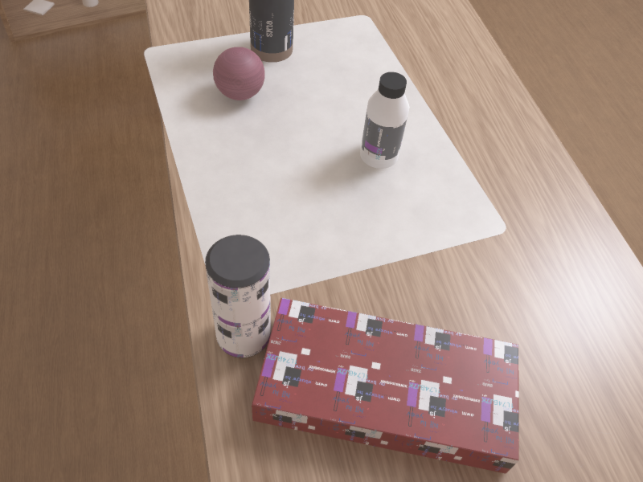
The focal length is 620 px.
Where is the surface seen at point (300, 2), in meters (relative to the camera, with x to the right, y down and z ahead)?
(-0.033, -0.372, 0.967)

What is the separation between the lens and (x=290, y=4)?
817 mm

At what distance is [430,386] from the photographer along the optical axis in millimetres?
556

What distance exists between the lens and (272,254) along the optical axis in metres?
0.677

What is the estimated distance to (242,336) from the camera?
564 mm

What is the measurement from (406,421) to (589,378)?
0.678ft

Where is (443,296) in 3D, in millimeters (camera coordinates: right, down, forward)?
(129, 59, 659)

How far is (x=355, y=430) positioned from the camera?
0.537m

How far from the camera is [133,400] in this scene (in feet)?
5.001

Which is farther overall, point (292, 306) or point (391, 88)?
point (391, 88)

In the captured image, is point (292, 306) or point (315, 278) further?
point (315, 278)

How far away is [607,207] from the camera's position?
6.574 feet

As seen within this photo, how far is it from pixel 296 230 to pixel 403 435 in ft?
0.866

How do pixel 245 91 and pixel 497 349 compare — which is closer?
pixel 497 349

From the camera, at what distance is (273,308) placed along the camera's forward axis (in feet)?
2.091

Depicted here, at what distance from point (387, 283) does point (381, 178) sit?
151mm

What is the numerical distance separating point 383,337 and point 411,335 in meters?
0.027
